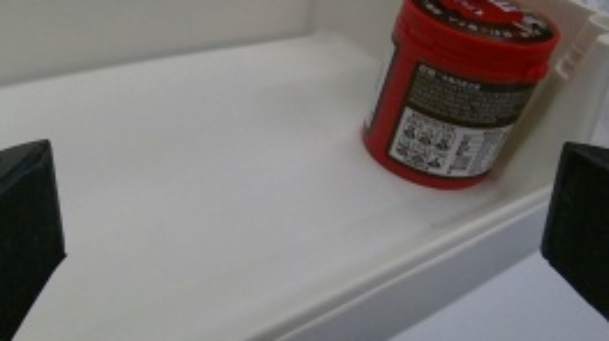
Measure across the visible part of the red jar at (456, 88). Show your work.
Physical size ~ 5.8 cm
Opposite edges: (388, 66), (522, 111)
Apparent size = sqrt((522 - 388)**2 + (111 - 66)**2) = 141 px
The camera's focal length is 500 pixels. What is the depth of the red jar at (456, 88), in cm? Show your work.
Depth = focal length * physical size / apparent size = 500 * 5.8 / 141 = 20.6 cm
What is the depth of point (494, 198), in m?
0.231
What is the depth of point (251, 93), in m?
0.280
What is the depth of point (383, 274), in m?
0.154
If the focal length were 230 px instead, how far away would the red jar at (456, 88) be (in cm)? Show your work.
Depth = focal length * physical size / apparent size = 230 * 5.8 / 141 = 9.5 cm
